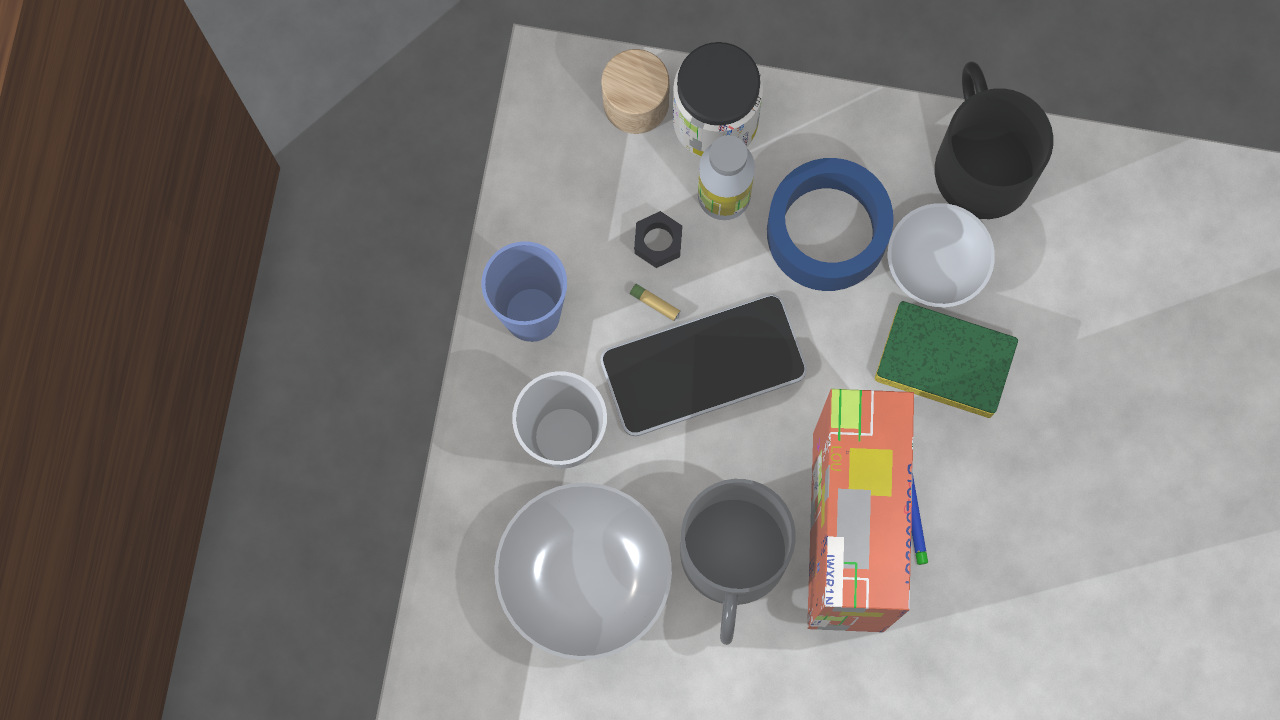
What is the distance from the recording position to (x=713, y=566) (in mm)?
1899

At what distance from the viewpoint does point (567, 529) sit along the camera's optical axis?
6.247ft

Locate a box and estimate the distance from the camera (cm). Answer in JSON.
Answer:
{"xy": [861, 511], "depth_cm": 170.7}

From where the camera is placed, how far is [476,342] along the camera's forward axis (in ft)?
6.368

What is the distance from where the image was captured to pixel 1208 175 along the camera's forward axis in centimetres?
196.4

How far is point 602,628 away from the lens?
1884 millimetres

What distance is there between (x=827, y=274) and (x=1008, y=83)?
86.8cm

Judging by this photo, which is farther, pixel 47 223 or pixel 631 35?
pixel 631 35

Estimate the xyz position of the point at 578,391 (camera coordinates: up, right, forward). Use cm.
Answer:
(-2.5, -4.9, 187.0)

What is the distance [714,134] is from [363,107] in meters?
0.888

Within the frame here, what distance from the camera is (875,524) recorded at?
5.594 feet

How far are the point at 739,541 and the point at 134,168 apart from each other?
63.7 cm

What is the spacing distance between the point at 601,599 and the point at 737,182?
13.99 inches

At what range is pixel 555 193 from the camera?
1966 mm

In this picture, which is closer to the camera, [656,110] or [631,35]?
[656,110]

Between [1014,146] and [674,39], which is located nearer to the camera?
[1014,146]

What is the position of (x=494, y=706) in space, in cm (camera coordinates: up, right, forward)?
(-28.0, -11.8, 188.2)

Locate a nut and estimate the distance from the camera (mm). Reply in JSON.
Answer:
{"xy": [658, 223], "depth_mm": 1943}

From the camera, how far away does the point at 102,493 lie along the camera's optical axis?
214.4cm
